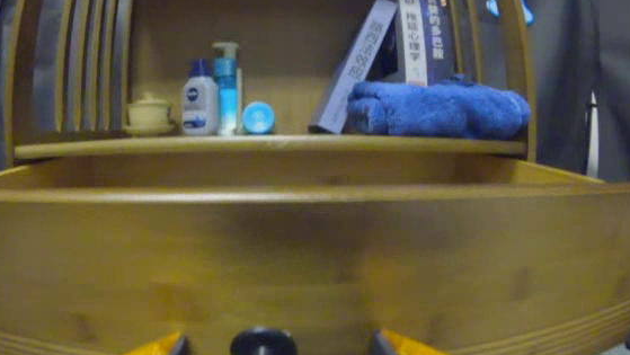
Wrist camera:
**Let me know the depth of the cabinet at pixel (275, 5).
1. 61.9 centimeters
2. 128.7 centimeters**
1. 61.9 centimeters

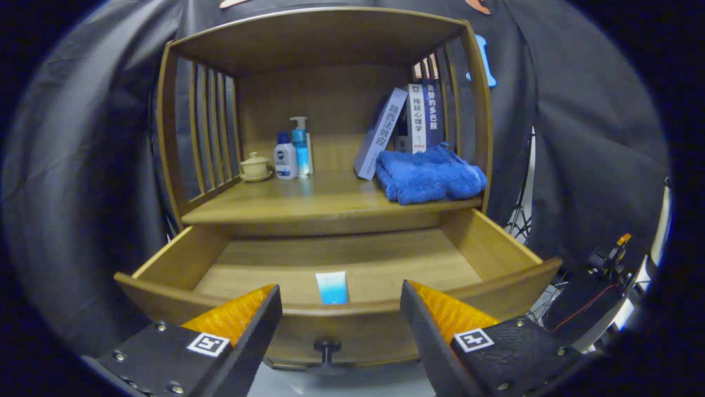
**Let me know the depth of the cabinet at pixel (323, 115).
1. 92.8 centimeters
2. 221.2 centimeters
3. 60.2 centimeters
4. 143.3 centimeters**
3. 60.2 centimeters

